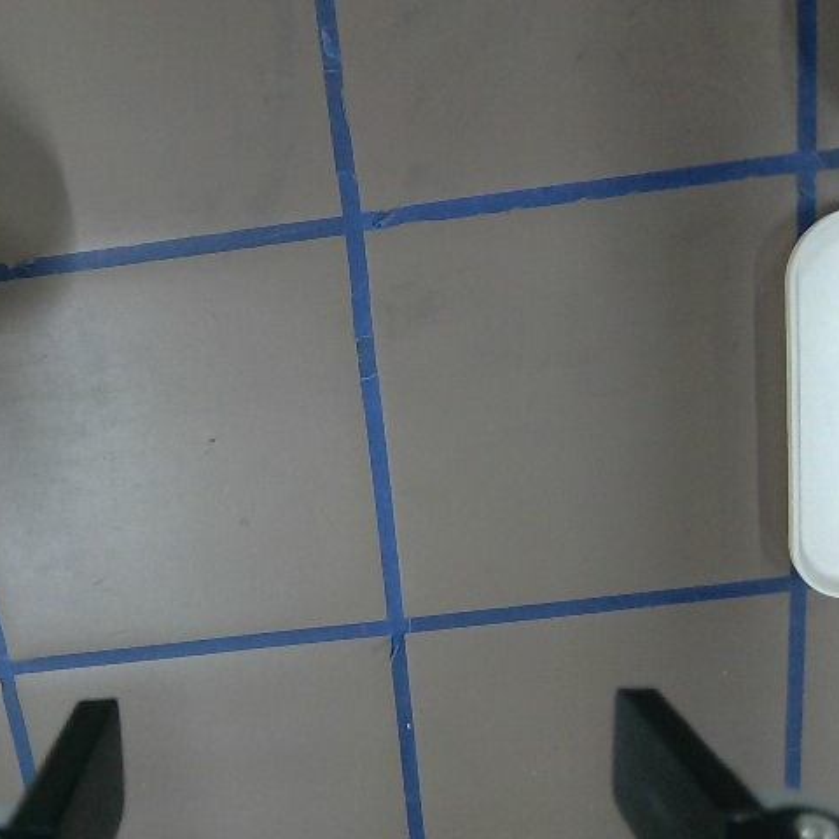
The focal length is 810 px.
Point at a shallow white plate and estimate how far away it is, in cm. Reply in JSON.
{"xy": [820, 278], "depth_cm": 43.1}
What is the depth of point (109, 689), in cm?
50.8
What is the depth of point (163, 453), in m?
0.468
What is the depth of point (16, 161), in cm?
43.1
